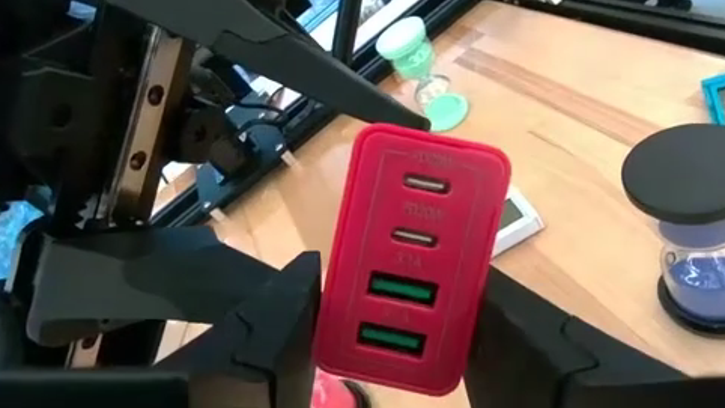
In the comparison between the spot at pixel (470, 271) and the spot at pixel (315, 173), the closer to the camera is the spot at pixel (470, 271).
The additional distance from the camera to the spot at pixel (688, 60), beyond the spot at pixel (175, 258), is 232 millimeters.
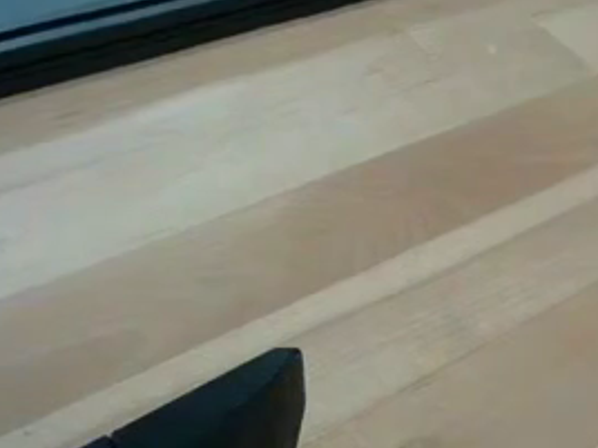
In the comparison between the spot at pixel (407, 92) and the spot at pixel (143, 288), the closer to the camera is the spot at pixel (143, 288).
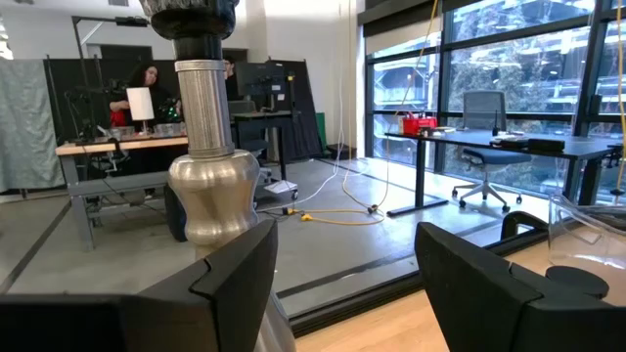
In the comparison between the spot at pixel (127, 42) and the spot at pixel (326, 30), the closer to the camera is the spot at pixel (127, 42).
